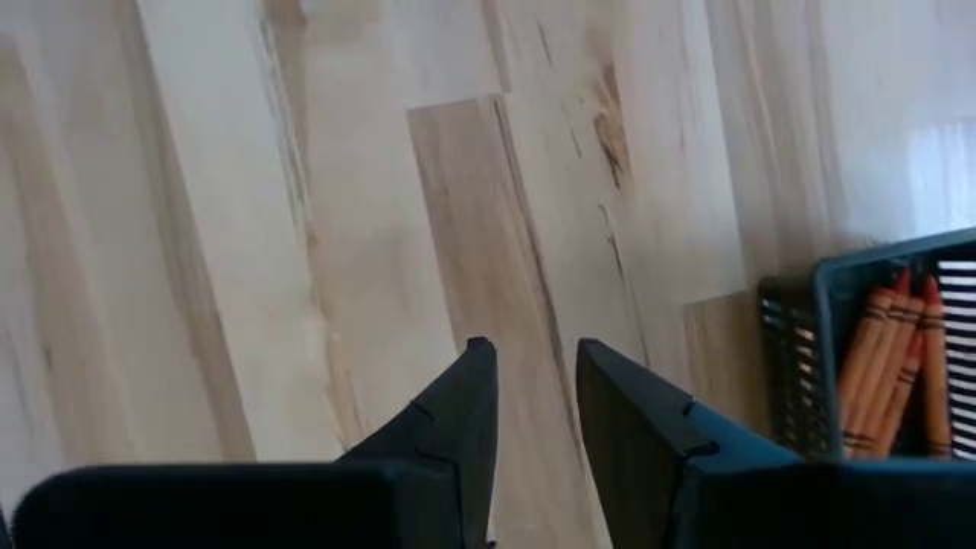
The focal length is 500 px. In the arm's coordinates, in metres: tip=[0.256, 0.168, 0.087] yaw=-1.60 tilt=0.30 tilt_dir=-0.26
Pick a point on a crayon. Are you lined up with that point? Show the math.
Crayon: pixel (934, 321)
Where the gripper would land: (506, 304)
Offset right in the image ≈ 0.196 m
Offset up in the image ≈ -0.009 m
Image right, in the arm's axes = (cos(yaw), sin(yaw)) = (cos(-1.60), sin(-1.60)) = (-0.029, -1.000)
Image up, in the arm's axes = (-sin(yaw), cos(yaw)) = (1.000, -0.029)
Move = offset right × image right + offset up × image up = 0.196 × (-0.029, -1.000) + (-0.009) × (1.000, -0.029) = (-0.015, -0.196) m
Goal = tip + move = (0.256, 0.168) + (-0.015, -0.196) = (0.241, -0.028) m
Distance to move = √((-0.015)² + (-0.196)²) = 0.197 m
Lined up (within 0.02 m)? 0.197 ≥ 0.02, so no
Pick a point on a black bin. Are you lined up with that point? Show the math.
Black bin: pixel (812, 305)
Where the gripper would land: (506, 304)
Offset right in the image ≈ 0.105 m
Offset up in the image ≈ 0.004 m
Image right, in the arm's axes = (cos(yaw), sin(yaw)) = (cos(-1.60), sin(-1.60)) = (-0.029, -1.000)
Image up, in the arm's axes = (-sin(yaw), cos(yaw)) = (1.000, -0.029)
Move = offset right × image right + offset up × image up = 0.105 × (-0.029, -1.000) + 0.004 × (1.000, -0.029) = (0.001, -0.105) m
Goal = tip + move = (0.256, 0.168) + (0.001, -0.105) = (0.257, 0.063) m
Distance to move = √(0.001² + (-0.105)²) = 0.105 m
Lined up (within 0.02 m)? 0.105 ≥ 0.02, so no
